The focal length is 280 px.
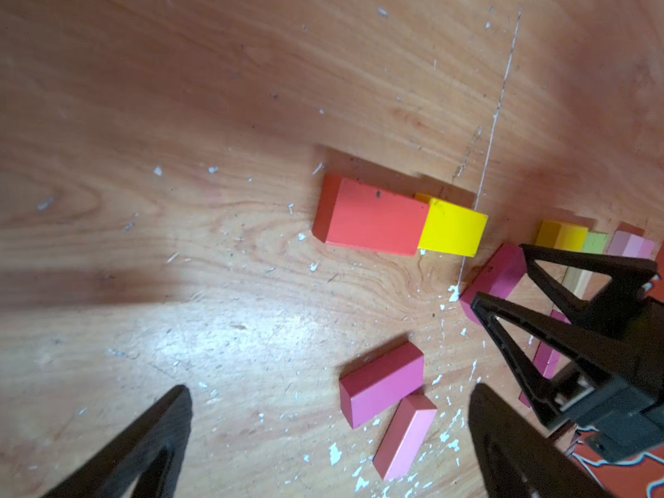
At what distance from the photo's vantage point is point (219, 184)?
4.33 inches

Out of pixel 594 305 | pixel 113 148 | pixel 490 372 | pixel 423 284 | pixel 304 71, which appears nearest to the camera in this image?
pixel 113 148

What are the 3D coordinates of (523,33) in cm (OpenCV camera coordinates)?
(11.7, -12.3, 16.7)

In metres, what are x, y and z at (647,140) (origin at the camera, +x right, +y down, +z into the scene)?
(0.356, -0.115, 0.314)

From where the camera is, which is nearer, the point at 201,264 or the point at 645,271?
the point at 201,264

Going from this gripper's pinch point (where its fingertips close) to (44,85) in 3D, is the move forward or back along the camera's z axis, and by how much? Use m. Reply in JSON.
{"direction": "back", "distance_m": 0.018}

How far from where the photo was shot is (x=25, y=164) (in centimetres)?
8.2

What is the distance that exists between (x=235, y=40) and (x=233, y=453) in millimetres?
186

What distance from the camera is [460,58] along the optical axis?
0.490 ft

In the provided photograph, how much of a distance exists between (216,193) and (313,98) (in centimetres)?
5.5

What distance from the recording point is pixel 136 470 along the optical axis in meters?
0.071

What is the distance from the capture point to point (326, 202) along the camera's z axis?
0.129 metres

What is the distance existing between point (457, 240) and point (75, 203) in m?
0.182

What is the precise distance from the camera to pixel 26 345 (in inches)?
3.77

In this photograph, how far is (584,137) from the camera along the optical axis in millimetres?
241

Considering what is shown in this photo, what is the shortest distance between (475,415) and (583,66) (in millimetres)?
257

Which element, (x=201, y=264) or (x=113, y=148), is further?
(x=201, y=264)

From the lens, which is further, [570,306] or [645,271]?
[570,306]

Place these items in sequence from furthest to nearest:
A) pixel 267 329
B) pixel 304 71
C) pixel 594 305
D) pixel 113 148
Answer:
pixel 594 305
pixel 267 329
pixel 304 71
pixel 113 148

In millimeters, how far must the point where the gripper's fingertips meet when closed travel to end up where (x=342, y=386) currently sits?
87

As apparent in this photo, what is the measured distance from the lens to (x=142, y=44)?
0.086 meters

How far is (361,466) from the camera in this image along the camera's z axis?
22.3 cm

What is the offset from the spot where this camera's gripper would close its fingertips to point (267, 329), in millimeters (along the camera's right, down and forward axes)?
(-32, -10, 46)

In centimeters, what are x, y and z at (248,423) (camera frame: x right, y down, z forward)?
(-4.6, 8.9, 15.4)

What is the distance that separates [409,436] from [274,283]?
168 mm

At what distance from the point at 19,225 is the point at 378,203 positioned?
0.425 feet

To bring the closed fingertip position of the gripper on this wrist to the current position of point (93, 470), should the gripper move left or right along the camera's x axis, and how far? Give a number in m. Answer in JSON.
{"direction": "left", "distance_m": 0.052}
